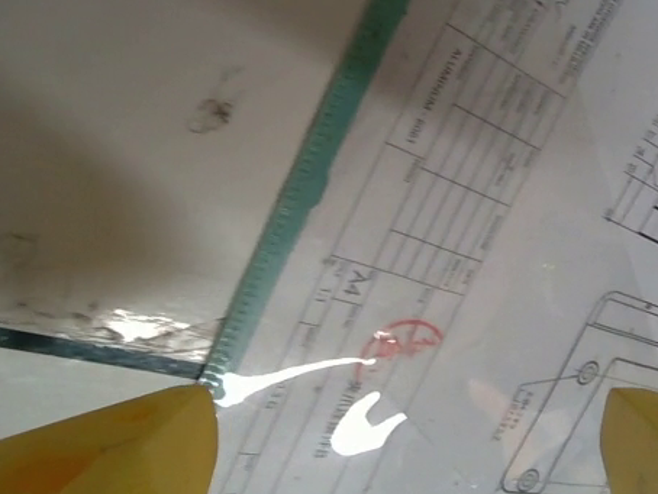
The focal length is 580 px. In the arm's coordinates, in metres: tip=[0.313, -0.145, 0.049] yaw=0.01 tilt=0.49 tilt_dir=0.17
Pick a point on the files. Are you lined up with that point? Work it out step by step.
Files: pixel (563, 218)
Where the gripper would land: (323, 299)
Error right in the picture ≈ 0.065 m
Error up in the picture ≈ 0.008 m
Picture right, in the arm's axes = (cos(yaw), sin(yaw)) = (cos(0.01), sin(0.01)) = (1.000, 0.010)
Picture up, in the arm's axes = (-sin(yaw), cos(yaw)) = (-0.010, 1.000)
Move = error right × picture right + error up × picture up = 0.065 × (1.000, 0.010) + 0.008 × (-0.010, 1.000) = (0.065, 0.009) m
New position = tip + move = (0.313, -0.145) + (0.065, 0.009) = (0.378, -0.136) m
Length of the move = √(0.065² + 0.009²) = 0.066 m
Lined up (within 0.02 m)? 0.066 ≥ 0.02, so no
